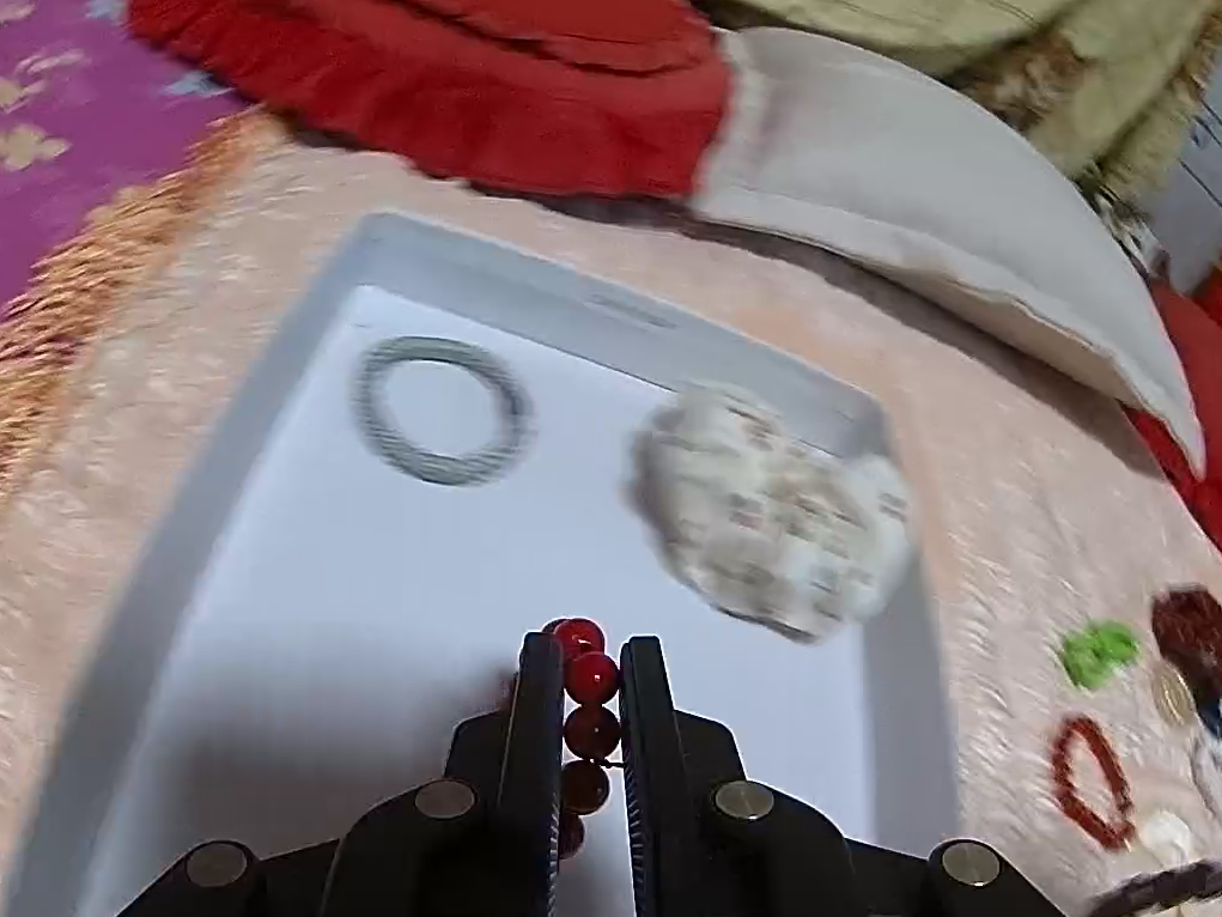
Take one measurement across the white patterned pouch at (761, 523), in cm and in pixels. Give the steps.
Real size: about 5.9 cm
Endpoints: (719, 610), (802, 441)
Size in pixels = sqrt((802 - 719)^2 + (610 - 441)^2) = 188 px
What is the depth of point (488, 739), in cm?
9.5
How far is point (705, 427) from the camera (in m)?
0.216
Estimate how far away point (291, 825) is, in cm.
14.2
